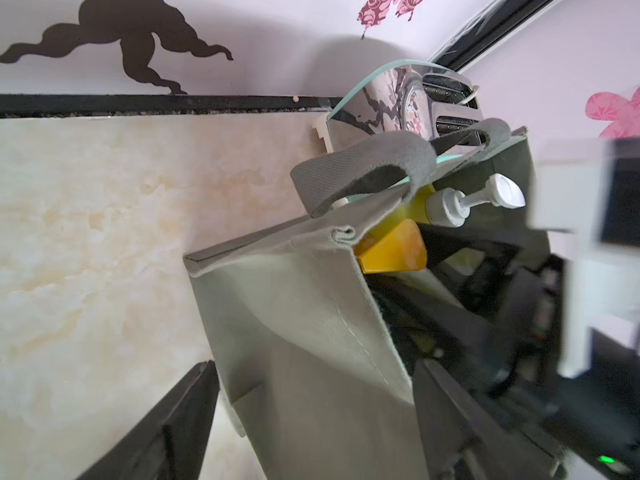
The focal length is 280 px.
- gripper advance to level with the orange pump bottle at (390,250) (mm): 86
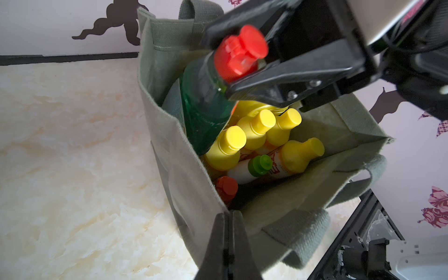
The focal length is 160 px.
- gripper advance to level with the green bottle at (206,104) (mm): 62
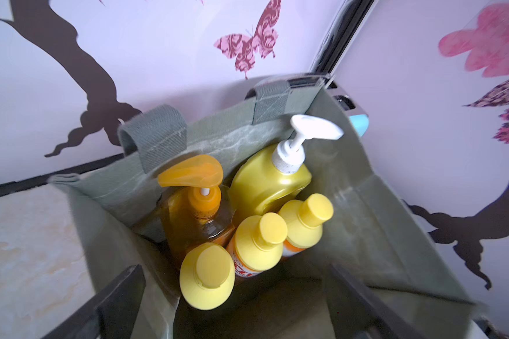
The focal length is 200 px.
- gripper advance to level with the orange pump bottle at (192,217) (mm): 109
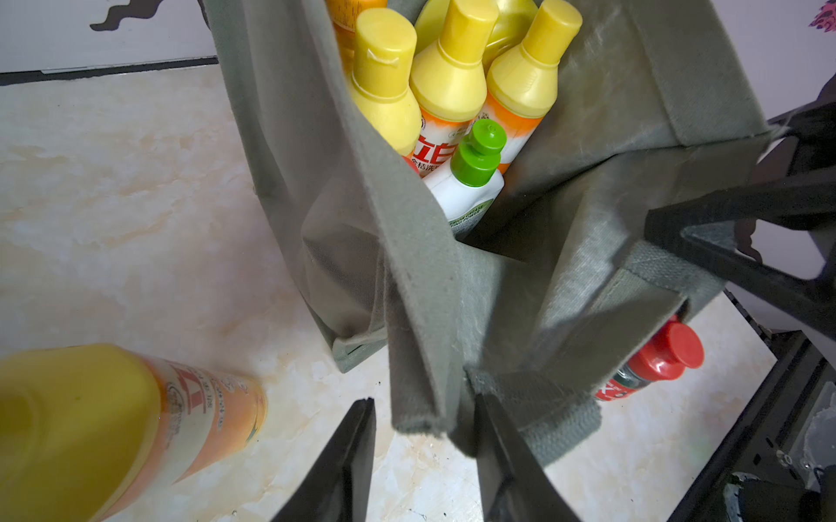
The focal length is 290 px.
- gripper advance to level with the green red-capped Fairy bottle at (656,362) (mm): 47
